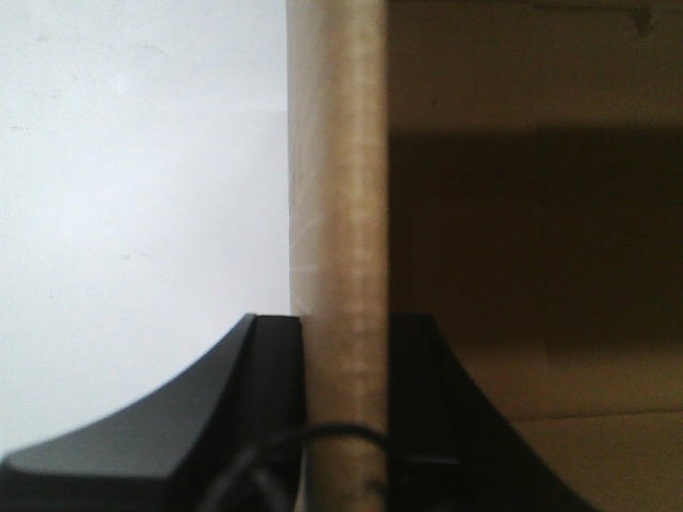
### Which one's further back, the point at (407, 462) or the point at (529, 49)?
point at (529, 49)

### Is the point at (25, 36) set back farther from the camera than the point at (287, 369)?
Yes

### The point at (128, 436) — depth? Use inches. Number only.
2.6

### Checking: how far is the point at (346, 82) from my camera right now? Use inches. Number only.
3.2

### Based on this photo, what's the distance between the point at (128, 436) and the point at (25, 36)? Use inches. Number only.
14.5

